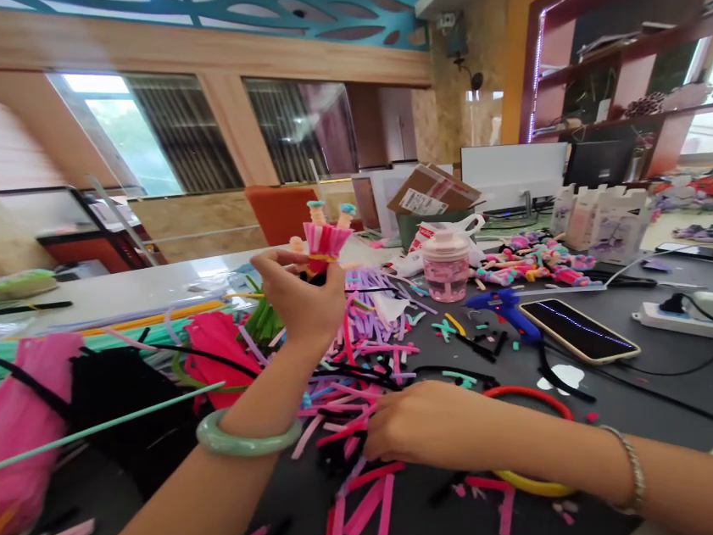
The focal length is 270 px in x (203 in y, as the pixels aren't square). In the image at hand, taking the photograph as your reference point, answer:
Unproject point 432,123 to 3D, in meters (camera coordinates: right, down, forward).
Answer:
(0.828, -2.079, 2.744)

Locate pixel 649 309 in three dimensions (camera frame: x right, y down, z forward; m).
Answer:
(0.467, 0.089, 0.347)

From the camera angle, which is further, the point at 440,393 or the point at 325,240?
the point at 325,240

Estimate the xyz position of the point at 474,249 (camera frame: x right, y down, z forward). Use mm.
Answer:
(298, -62, 629)

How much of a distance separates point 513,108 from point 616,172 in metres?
1.133

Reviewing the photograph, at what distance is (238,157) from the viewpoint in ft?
8.409

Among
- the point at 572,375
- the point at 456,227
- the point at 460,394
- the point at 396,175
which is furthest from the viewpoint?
the point at 396,175

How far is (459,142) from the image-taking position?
2593mm

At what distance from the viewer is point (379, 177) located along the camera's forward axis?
96.7 centimetres

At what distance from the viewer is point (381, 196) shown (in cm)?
98.8

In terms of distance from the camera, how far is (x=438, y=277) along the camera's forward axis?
477mm

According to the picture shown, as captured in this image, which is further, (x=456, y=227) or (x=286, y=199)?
(x=286, y=199)

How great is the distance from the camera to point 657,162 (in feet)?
4.032

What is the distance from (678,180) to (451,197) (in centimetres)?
135.6

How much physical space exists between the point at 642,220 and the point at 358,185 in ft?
3.283

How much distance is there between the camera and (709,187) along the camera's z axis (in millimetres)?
988

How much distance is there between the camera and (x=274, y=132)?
8.495 feet

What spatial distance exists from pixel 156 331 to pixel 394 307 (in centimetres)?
43.7

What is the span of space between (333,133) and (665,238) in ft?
16.468

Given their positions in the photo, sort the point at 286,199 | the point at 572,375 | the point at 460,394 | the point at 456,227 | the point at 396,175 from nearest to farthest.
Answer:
the point at 460,394 < the point at 572,375 < the point at 456,227 < the point at 396,175 < the point at 286,199

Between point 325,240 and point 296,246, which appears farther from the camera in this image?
point 296,246

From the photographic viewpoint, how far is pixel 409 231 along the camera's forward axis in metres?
0.813

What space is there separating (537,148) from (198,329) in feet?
4.774
